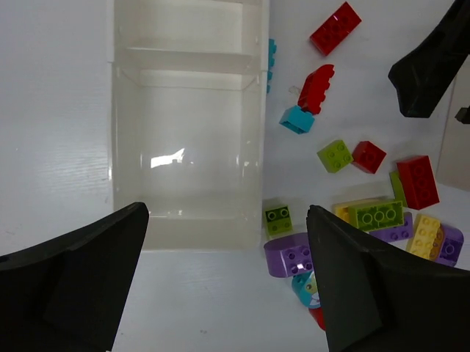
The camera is 14.4 inches above the table.
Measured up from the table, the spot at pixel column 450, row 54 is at 7.5 inches.
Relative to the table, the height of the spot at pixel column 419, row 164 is 1.5 inches.
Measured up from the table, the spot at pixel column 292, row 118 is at 1.2 inches.
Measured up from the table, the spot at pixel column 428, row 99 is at 6.6 inches.
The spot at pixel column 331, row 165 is 0.7 inches above the table.
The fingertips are 8.6 inches off the table.
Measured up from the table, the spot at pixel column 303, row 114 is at 1.2 inches.
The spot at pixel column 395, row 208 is 1.3 inches above the table.
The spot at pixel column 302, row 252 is 3.1 inches above the table.
